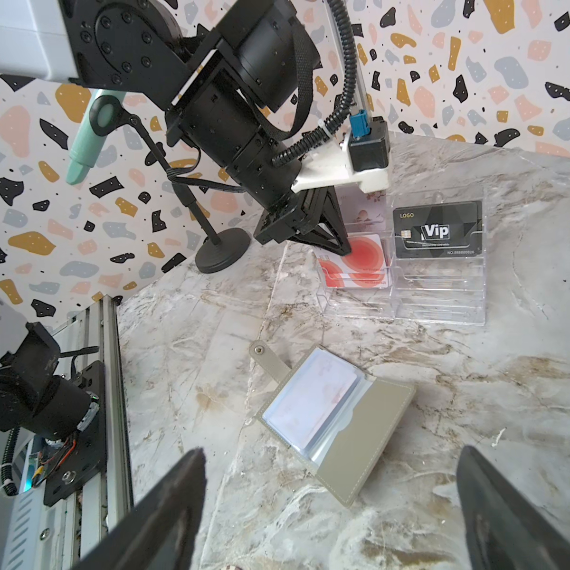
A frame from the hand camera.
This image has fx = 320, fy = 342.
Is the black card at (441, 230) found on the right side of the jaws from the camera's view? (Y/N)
Y
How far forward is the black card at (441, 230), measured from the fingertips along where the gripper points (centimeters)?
The black card at (441, 230) is 24.5 cm ahead.
